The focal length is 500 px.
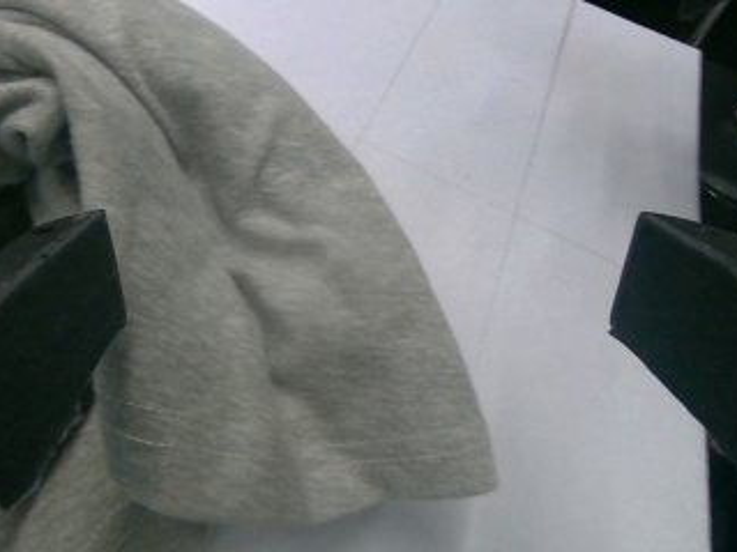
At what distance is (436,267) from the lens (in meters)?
0.236

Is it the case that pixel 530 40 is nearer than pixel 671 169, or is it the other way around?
pixel 671 169

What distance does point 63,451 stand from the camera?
11.4 centimetres

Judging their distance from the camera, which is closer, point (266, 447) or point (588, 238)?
point (266, 447)

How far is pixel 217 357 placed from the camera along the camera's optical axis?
0.115 meters

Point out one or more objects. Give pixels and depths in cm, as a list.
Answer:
- cloth (275, 286): 14.4 cm

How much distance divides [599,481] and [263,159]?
0.591 ft

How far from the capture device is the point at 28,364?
0.061 metres

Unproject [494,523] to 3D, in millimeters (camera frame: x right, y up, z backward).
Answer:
(46, -91, -185)

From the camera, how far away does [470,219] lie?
258 millimetres

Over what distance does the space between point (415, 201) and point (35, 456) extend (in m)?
0.212

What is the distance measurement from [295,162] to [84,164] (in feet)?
0.217

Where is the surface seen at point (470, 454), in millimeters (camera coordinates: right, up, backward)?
(29, -50, -143)

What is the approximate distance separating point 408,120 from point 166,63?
0.177m

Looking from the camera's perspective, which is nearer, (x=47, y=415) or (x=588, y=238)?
(x=47, y=415)

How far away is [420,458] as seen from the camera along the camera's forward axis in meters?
0.142

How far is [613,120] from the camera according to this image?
336 millimetres

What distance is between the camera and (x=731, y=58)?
0.885 metres
